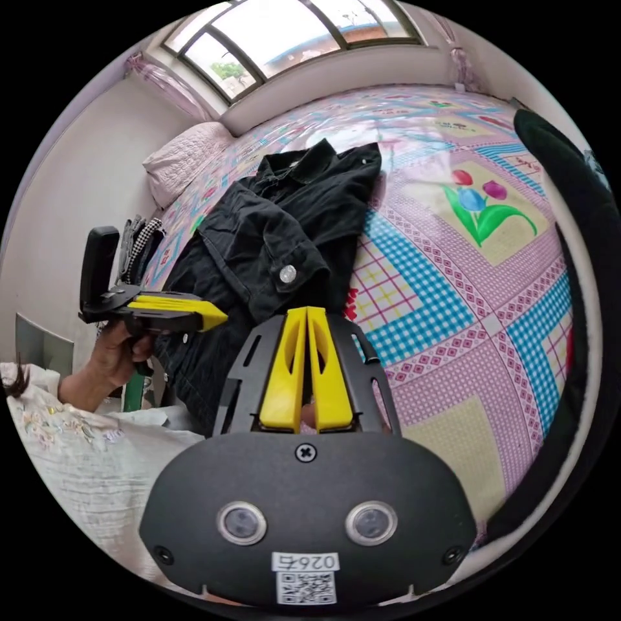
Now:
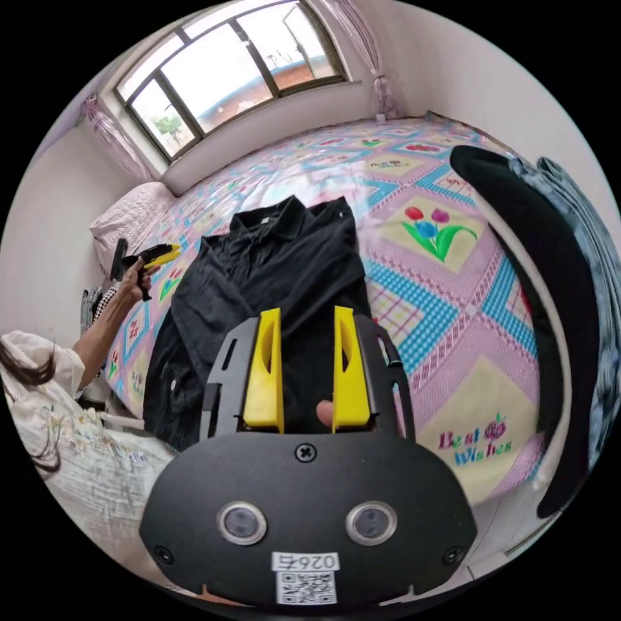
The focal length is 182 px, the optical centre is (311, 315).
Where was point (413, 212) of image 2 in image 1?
[461, 176]
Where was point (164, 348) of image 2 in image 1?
[178, 276]
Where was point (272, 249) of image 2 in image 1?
[286, 192]
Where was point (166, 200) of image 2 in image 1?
[224, 140]
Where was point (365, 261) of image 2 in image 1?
[375, 219]
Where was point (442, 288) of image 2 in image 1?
[462, 279]
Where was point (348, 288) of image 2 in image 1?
[331, 244]
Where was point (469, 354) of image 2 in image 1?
[459, 387]
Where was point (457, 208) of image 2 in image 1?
[520, 190]
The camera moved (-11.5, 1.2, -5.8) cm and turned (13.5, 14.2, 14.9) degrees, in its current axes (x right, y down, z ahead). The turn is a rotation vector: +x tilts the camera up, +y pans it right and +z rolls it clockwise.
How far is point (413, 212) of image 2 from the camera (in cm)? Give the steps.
Match in image 1: (461, 176)
Lens distortion: too large to triangulate
Estimated depth: about 38.2 cm
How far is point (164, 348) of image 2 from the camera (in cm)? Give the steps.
Match in image 1: (178, 276)
Lens distortion: too large to triangulate
Estimated depth: about 42.3 cm
